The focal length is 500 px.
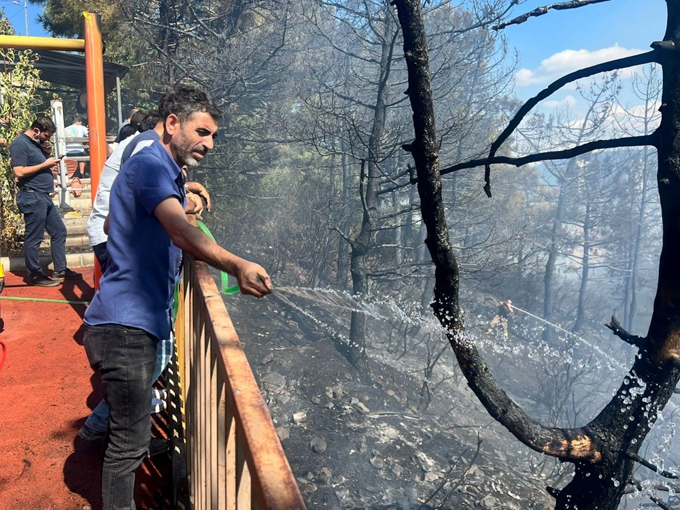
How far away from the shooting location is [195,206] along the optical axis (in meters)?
3.08

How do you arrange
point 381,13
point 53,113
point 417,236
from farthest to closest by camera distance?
point 417,236 > point 381,13 > point 53,113

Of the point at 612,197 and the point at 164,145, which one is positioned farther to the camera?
the point at 612,197

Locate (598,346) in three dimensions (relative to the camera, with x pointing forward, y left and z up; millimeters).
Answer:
(24141, -12499, -4430)

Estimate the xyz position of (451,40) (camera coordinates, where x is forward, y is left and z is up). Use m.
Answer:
(9.86, -2.21, 4.24)

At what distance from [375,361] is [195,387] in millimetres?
10712

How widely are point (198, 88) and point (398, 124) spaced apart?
8.31m

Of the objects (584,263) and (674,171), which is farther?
(584,263)

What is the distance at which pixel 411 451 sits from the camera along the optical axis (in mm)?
7980

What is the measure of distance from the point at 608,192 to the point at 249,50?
21231 millimetres

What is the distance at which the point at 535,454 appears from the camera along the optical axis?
10.9 m

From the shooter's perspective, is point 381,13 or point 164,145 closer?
point 164,145

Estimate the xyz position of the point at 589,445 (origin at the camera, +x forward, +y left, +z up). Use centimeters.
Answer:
(313, -157, -119)

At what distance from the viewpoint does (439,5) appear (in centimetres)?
943

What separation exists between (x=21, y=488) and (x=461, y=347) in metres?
2.51

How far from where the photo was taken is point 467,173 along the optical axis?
2014cm

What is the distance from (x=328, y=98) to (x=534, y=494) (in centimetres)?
1062

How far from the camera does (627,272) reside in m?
29.2

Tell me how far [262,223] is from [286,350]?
6.33 meters

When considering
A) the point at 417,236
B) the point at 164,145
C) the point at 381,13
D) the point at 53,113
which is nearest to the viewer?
the point at 164,145

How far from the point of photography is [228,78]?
41.0 ft

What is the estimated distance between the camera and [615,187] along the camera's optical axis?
26.2 meters

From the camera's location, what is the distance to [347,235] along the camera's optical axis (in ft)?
49.5
